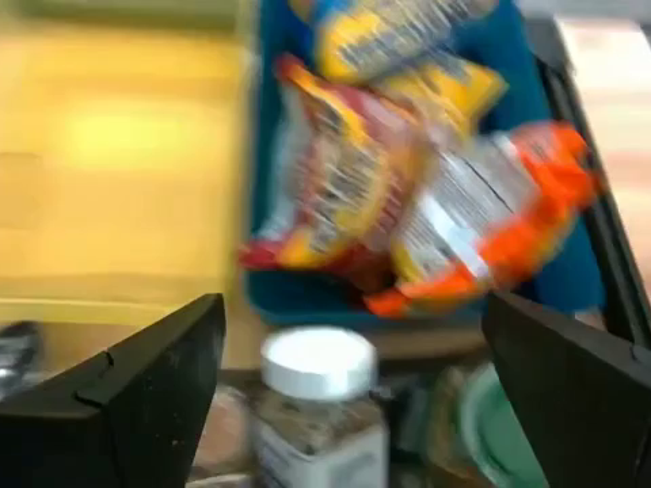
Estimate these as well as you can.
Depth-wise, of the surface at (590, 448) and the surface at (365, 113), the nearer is the surface at (590, 448).
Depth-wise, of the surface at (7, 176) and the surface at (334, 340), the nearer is the surface at (334, 340).
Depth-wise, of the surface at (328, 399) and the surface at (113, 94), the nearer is the surface at (328, 399).
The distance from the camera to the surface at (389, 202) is 235mm.
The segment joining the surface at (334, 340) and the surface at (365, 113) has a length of 119mm.
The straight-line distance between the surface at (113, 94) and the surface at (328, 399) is 280mm.
